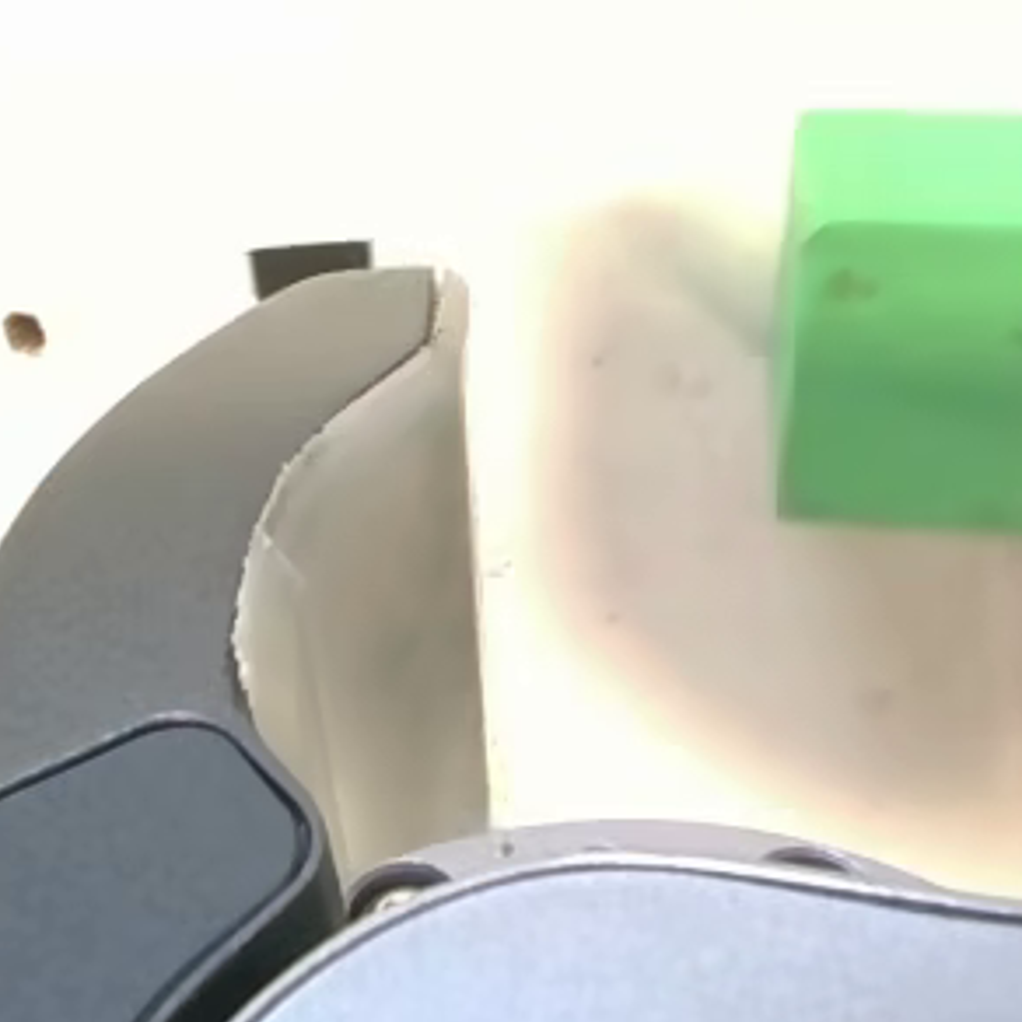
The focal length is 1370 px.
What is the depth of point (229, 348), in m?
0.101
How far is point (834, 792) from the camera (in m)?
0.218
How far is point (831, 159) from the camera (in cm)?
14.9
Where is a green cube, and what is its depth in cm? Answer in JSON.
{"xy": [985, 278], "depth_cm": 13.3}
